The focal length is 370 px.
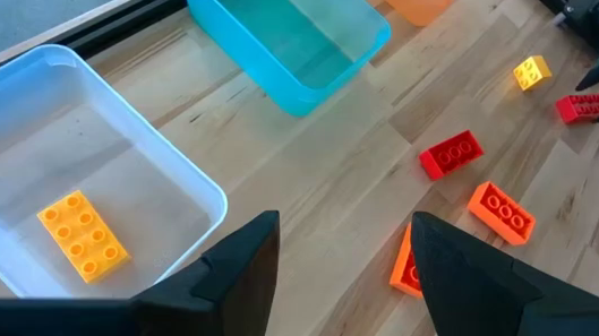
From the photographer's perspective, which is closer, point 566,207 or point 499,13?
point 566,207

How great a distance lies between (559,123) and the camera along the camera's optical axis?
46.4 cm

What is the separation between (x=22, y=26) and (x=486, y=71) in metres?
1.44

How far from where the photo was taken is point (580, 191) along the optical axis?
430mm

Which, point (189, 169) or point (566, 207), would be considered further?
point (566, 207)

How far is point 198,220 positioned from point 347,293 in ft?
0.48

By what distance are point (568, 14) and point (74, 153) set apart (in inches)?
26.22

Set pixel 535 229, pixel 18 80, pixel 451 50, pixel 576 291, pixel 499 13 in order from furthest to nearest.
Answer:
pixel 499 13, pixel 451 50, pixel 535 229, pixel 18 80, pixel 576 291

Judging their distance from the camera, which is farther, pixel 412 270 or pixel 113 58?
pixel 113 58

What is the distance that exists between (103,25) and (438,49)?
38.0 centimetres

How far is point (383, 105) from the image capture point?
409mm

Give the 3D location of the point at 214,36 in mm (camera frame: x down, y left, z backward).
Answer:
(-135, 87, -381)

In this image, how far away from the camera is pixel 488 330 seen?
0.220ft

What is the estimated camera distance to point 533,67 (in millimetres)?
450

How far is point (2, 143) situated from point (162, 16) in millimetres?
184

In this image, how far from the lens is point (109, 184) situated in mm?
314

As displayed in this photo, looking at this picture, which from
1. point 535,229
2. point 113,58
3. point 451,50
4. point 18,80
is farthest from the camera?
point 451,50

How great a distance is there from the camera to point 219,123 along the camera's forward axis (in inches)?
14.07

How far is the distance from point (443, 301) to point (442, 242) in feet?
0.05

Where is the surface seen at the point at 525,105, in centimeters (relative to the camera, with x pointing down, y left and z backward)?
(-8.2, -29.6, -46.2)

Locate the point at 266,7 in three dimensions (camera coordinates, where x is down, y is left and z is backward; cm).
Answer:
(-18.4, 3.7, -41.9)

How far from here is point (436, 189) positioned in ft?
1.27

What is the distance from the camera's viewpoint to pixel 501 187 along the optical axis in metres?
0.41
